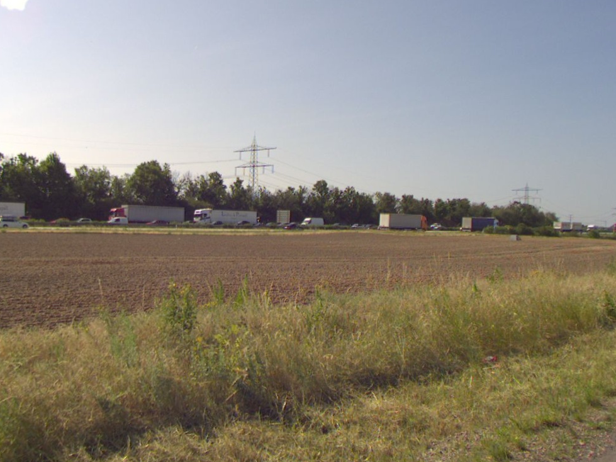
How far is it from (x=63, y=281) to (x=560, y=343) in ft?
38.5

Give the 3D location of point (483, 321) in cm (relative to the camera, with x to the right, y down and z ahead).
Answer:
(242, 122, 936)

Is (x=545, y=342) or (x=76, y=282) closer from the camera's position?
(x=545, y=342)

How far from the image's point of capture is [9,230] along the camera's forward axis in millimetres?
67235

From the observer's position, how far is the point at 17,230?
6776 cm

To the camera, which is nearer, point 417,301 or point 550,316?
point 417,301

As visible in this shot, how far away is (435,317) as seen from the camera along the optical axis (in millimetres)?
8084

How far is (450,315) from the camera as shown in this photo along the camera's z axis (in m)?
9.47

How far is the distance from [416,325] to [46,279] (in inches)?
452

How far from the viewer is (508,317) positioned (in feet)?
31.0

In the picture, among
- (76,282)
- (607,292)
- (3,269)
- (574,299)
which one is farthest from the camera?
(3,269)

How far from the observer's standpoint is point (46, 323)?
932cm

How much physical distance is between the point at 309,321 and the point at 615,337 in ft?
16.7

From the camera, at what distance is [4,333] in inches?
326

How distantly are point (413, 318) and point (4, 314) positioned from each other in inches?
260

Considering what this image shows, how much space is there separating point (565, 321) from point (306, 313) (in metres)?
5.10

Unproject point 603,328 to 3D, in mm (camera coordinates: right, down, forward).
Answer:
(4701, 1511, 11098)

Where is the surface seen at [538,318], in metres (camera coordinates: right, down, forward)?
(3.53, 1.32, 10.49)

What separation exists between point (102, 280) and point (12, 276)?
283cm

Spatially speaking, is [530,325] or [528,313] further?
[528,313]

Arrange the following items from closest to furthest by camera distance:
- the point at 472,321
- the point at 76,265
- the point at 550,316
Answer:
the point at 472,321 < the point at 550,316 < the point at 76,265

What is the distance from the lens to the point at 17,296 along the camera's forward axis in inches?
474

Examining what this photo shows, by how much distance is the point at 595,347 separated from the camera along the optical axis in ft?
30.4
